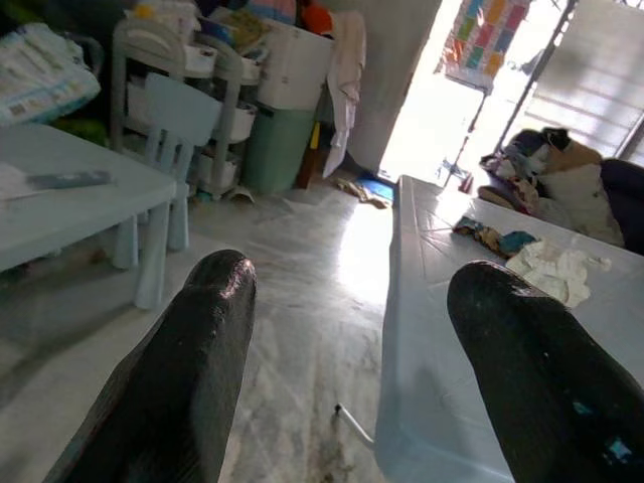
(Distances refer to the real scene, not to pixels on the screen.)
(1) Please compute the straight-line distance between the spot at 248,421 and the spot at 385,335.
Solution: 79.9cm
(2) Find the depth of the spot at 67,176.
Solution: 92.4cm
(3) What's the range from the camera to the spot at 243,341?
Solution: 9.2cm
